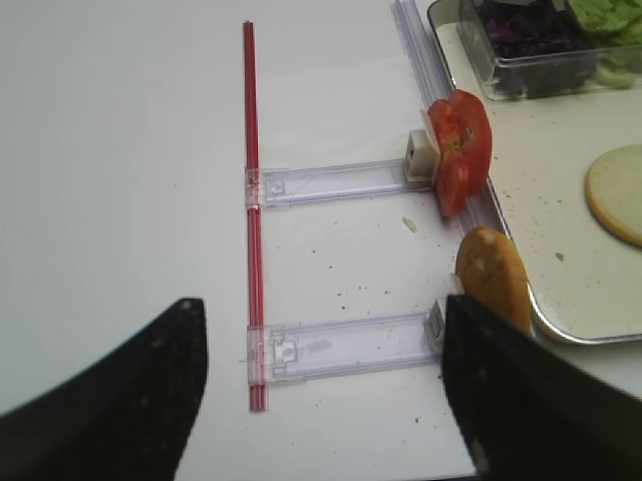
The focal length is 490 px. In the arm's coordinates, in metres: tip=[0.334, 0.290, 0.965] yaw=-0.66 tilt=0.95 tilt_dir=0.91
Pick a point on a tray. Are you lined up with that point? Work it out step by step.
Tray: at (585, 275)
Where the gripper would land, going straight down: (324, 456)
Error right in the image ~ 0.188 m
Error up in the image ~ 0.115 m
Image right, in the arm's axes = (cos(yaw), sin(yaw)) = (cos(-0.66), sin(-0.66)) = (0.790, -0.613)
Image up, in the arm's axes = (-sin(yaw), cos(yaw)) = (0.613, 0.790)
Move = error right * image right + error up * image up = 0.188 * (0.790, -0.613) + 0.115 * (0.613, 0.790) = (0.219, -0.024) m
New position = tip + move = (0.334, 0.290) + (0.219, -0.024) = (0.553, 0.266) m
Length of the move = sqrt(0.219**2 + (-0.024)**2) = 0.220 m
Lined up (within 0.02 m)? 0.220 >= 0.02, so no
